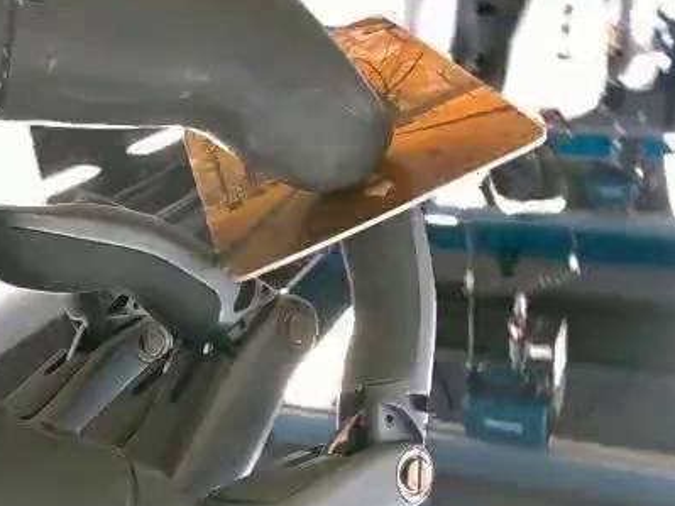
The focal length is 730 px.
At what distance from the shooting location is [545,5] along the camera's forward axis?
5.658 ft

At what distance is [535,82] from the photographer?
179.2 centimetres

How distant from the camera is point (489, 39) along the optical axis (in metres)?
1.843

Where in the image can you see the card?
(444, 144)

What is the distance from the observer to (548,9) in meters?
1.726

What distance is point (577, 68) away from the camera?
1.770m
